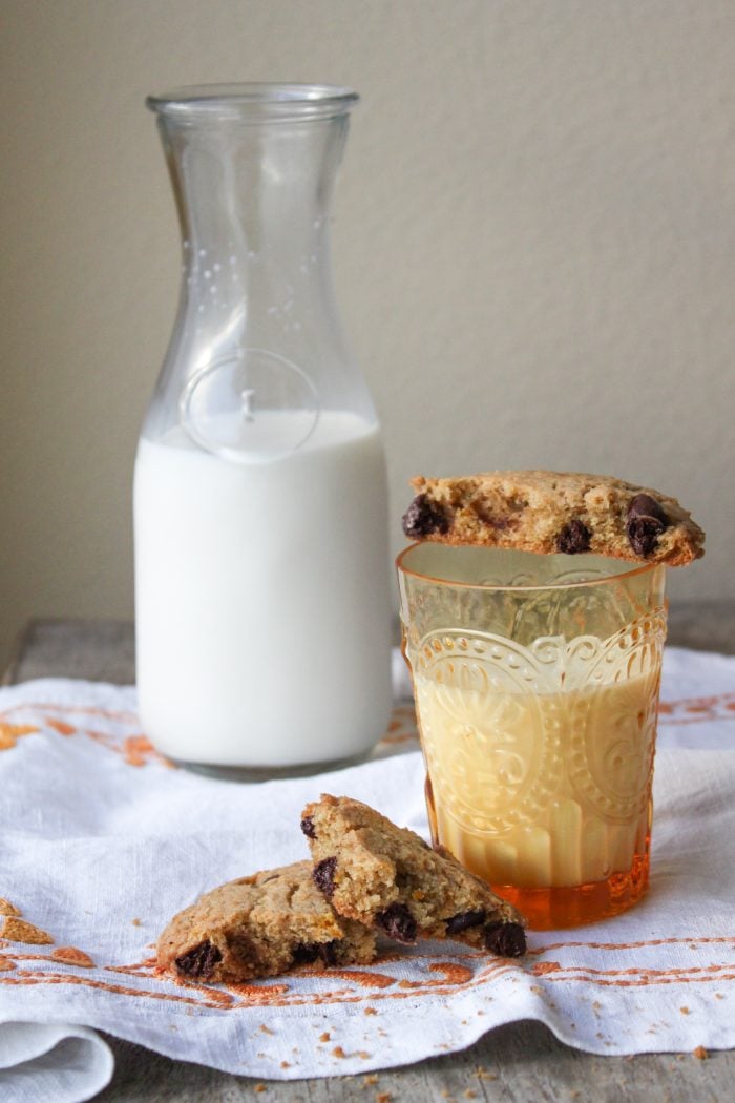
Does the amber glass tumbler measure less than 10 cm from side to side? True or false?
true

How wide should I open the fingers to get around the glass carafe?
8.8 cm

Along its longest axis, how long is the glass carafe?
24.7 cm

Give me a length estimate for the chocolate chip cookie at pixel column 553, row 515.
8.4 cm

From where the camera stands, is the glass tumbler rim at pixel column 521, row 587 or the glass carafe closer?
the glass tumbler rim

